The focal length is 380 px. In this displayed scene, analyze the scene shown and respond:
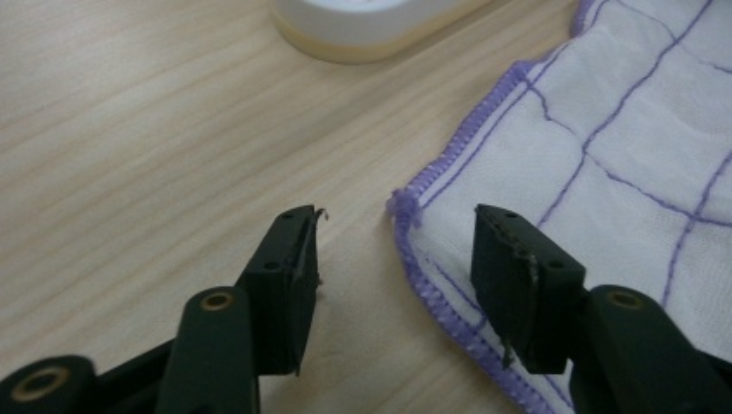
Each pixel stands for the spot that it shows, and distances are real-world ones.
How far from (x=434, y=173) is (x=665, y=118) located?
108 millimetres

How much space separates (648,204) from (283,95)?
0.143 metres

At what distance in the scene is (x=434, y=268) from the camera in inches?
4.75

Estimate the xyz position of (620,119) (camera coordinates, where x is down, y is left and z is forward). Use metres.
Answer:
(-0.036, -0.105, 0.154)

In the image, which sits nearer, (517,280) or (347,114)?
(517,280)

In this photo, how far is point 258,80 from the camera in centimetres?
14.7

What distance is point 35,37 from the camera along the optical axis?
0.146 meters

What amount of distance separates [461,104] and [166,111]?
0.369ft

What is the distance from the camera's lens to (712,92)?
16.5cm

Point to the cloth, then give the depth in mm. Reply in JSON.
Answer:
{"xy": [624, 145], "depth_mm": 149}

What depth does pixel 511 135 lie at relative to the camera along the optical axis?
0.141 metres

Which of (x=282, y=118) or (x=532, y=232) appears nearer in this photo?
(x=532, y=232)

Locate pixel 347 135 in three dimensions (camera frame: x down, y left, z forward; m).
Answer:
(-0.027, 0.007, 0.139)

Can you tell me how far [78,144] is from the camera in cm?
12.8

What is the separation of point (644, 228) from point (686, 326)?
0.112 ft

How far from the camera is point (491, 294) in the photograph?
0.089 m

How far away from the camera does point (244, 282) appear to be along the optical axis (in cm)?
6.9

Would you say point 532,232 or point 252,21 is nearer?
point 532,232
